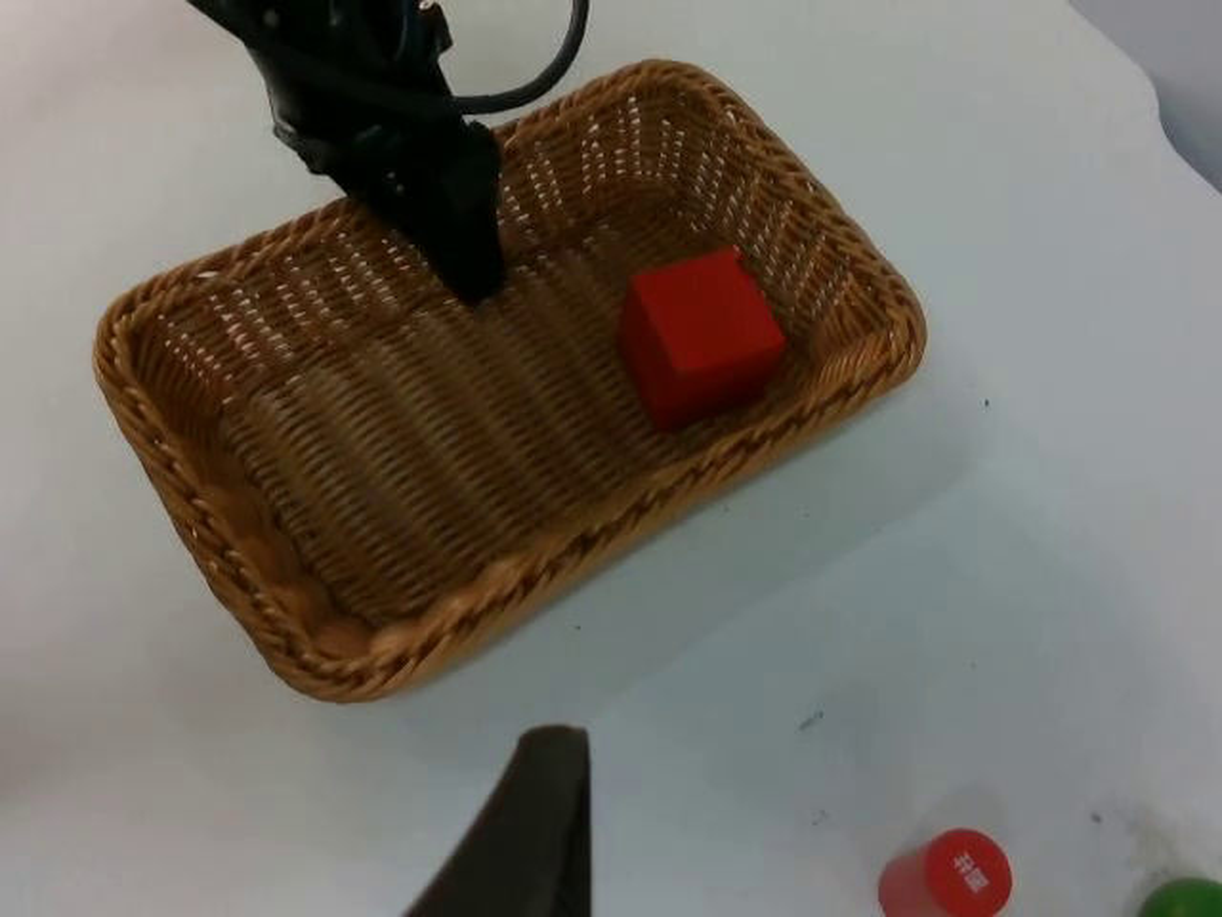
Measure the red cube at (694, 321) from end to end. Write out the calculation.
Real size ≈ 6.3 cm
Edges: (675, 264), (724, 407)
Size in the image = √((724 - 675)² + (407 - 264)²) = 151 px
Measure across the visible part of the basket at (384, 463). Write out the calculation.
Real size ≈ 29.8 cm
Edges: (183, 541), (805, 168)
Size in the image = √((805 - 183)² + (541 - 168)²) = 725 px
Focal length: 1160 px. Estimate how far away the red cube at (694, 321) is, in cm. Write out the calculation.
Distance from the camera = focal length · real size / size in the image = 1160 · 6.3 / 151 = 48.4 cm
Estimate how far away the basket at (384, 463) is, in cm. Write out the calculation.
Distance from the camera = focal length · real size / size in the image = 1160 · 29.8 / 725 = 47.7 cm
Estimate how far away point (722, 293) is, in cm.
46.9
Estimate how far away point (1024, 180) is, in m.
0.598
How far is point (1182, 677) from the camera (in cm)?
48.1
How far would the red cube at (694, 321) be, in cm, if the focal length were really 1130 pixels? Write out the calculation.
Distance from the camera = focal length · real size / size in the image = 1130 · 6.3 / 151 = 47.1 cm
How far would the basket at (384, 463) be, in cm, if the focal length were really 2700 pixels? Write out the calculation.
Distance from the camera = focal length · real size / size in the image = 2700 · 29.8 / 725 = 111.0 cm
